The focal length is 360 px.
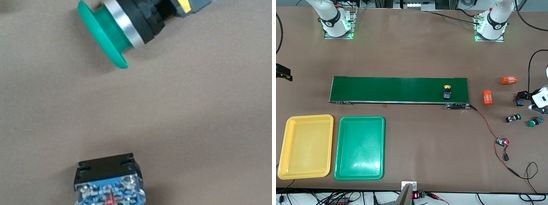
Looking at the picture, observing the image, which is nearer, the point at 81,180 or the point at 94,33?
the point at 94,33

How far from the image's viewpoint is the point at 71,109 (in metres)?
0.20

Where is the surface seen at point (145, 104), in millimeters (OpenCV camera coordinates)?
(5, 1, 205)

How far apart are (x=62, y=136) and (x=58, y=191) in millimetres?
35

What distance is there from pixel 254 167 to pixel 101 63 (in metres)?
0.11

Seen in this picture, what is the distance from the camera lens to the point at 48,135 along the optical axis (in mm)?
205

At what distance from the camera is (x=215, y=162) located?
21.8 cm

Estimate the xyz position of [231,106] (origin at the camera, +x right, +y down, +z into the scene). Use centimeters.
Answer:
(5.6, 0.2, 20.9)

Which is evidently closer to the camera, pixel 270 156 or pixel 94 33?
pixel 94 33

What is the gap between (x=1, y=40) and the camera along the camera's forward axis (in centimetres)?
19.0

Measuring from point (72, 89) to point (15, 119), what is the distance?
1.40 inches

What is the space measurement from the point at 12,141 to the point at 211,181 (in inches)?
4.70

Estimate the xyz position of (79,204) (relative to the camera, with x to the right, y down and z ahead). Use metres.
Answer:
(-0.029, 0.052, 0.188)

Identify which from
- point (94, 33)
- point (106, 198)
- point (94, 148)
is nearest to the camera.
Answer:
point (94, 33)

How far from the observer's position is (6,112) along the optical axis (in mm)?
200

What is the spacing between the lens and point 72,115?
204mm

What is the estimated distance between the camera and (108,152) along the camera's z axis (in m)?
0.21

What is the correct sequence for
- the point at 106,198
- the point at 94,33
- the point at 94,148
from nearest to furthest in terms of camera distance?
the point at 94,33, the point at 106,198, the point at 94,148

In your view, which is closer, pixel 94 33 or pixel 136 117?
pixel 94 33

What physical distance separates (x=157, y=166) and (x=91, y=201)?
0.05m

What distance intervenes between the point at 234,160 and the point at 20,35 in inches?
5.59

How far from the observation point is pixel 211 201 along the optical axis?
0.738 ft

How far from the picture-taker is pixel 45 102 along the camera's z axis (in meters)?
0.20
